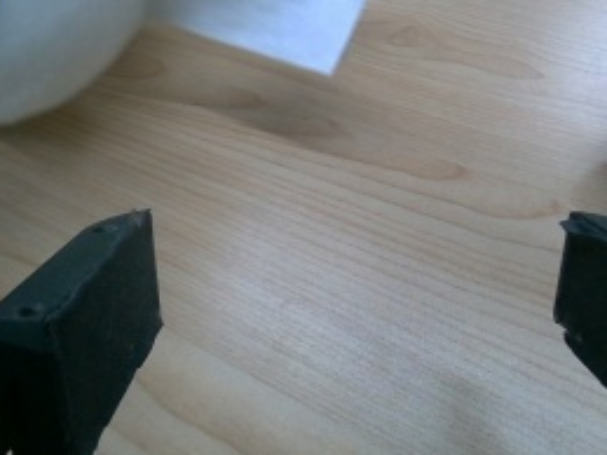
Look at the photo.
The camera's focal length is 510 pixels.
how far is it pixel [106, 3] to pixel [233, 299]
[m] 0.103 m
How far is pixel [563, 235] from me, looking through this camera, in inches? 6.4 in
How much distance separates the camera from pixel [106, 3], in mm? 161 mm
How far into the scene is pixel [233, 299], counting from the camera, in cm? 16.3 cm
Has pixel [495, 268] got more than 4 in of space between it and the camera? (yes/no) yes
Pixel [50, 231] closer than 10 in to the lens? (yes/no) yes
